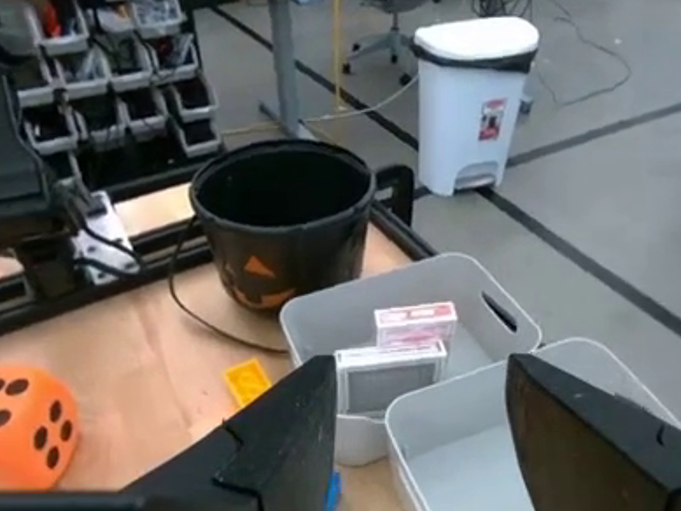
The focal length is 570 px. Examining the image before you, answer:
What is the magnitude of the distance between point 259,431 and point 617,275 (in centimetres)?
208.5

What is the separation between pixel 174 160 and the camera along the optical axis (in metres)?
2.322

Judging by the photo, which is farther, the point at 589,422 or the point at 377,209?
the point at 377,209

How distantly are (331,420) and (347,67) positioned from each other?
11.671ft

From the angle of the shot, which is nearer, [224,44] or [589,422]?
[589,422]

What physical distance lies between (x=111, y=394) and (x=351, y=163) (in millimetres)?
324

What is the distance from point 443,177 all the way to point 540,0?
3067 mm

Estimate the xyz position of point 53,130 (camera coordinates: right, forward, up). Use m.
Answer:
(-1.015, 2.052, 0.441)

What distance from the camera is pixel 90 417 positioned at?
1.643ft

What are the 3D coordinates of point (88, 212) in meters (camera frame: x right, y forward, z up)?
(-0.307, 0.703, 0.052)

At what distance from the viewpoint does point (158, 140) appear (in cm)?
227.8

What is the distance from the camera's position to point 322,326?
51.8cm

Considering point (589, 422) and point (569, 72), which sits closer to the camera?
point (589, 422)

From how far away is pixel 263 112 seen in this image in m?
2.950

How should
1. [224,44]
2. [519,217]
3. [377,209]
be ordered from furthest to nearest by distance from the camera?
[224,44] > [519,217] > [377,209]

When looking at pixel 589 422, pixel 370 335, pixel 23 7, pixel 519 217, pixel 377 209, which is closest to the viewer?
pixel 589 422

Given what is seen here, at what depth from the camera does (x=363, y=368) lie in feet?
1.487

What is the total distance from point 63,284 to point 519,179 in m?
2.158

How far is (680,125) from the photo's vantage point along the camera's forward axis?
2.818 metres

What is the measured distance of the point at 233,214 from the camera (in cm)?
61.7

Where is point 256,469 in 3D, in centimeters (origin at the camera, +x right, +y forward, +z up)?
(-0.9, 6.1, -2.3)

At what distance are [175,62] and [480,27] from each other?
1.142m

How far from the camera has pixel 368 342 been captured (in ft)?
1.813
